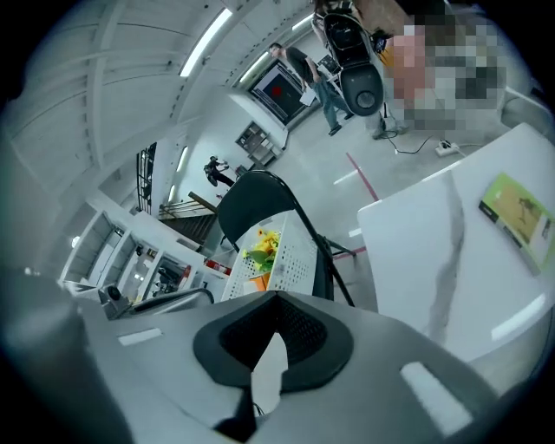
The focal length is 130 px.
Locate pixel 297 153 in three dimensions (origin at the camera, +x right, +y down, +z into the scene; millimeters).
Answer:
(440, -1634, 2701)

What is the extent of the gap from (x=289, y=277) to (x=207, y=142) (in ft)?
16.317

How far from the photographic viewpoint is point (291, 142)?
3614 millimetres

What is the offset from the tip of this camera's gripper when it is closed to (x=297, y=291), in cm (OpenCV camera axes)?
(6.8, 14.6, 26.0)

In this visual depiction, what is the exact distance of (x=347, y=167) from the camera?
4.097 feet

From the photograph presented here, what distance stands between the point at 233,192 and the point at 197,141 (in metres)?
4.830

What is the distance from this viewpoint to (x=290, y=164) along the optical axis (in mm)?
2590

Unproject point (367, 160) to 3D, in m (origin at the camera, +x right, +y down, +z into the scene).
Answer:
(0.895, -0.647, 1.074)

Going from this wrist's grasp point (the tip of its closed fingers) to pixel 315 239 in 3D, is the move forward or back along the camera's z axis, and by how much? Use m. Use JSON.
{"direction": "forward", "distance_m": 0.318}

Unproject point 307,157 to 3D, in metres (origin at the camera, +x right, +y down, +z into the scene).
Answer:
(0.539, -1.229, 2.164)

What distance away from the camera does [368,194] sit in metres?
0.910

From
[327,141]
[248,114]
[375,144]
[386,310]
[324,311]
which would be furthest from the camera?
[248,114]

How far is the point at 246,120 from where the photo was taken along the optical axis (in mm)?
3103

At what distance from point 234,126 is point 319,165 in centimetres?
318.8

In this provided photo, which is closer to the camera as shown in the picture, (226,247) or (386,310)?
(386,310)

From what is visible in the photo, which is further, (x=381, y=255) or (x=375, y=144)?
(x=375, y=144)

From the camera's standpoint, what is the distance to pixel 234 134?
11.231 feet

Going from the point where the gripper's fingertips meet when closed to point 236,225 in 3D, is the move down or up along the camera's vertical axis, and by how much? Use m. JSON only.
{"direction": "up", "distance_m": 0.056}

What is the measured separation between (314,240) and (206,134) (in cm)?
487.1

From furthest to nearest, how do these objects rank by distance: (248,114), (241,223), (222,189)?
(222,189), (248,114), (241,223)

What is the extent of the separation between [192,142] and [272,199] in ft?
16.765

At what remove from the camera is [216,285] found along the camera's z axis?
1.391 meters

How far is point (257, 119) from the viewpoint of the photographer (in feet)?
10.478

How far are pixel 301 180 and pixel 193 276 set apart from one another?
6.175ft

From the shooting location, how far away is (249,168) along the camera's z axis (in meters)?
4.267

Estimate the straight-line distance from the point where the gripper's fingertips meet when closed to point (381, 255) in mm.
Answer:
361

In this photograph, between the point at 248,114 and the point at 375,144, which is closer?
the point at 375,144
